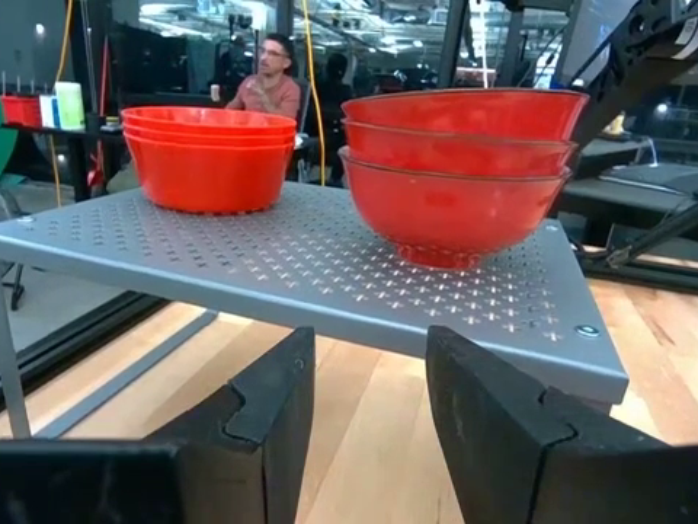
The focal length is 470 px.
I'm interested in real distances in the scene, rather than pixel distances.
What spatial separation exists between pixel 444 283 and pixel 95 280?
0.177 meters

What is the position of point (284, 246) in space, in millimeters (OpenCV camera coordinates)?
(-38, -9, 270)

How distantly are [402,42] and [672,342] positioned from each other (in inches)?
120.06

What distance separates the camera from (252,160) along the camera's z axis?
32.0 centimetres

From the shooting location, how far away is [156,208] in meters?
0.327

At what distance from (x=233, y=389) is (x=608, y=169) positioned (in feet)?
4.689

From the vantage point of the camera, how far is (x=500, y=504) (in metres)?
0.071

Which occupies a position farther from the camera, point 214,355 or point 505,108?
point 214,355

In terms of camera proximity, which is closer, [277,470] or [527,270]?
[277,470]

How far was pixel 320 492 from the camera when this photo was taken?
0.293 meters

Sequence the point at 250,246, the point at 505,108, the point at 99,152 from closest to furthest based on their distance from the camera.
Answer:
the point at 505,108 < the point at 250,246 < the point at 99,152

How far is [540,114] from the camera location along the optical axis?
0.204 meters

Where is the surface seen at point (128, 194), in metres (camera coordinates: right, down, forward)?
(-0.170, -0.052, 0.354)

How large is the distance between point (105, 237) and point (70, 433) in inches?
6.30

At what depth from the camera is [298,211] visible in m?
0.351

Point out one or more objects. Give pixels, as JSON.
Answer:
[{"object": "person", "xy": [272, 80]}]

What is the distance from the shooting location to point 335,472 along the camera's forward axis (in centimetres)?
31.0

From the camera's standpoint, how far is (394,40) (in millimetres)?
3168
